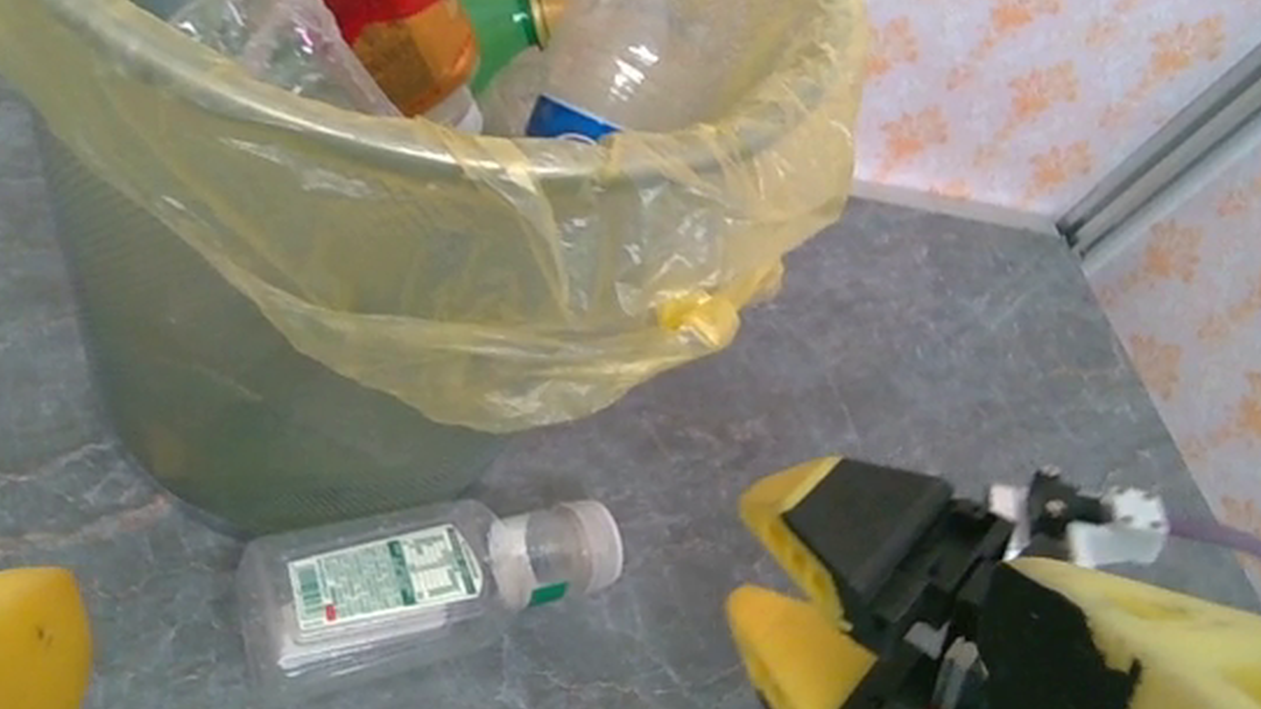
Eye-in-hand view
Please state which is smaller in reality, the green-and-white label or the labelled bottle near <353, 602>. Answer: The green-and-white label
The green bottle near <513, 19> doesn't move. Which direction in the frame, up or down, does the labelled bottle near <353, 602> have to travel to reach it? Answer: Up
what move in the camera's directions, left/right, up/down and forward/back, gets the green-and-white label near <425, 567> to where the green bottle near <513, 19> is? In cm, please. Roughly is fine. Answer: Right 3 cm, up 22 cm and forward 3 cm
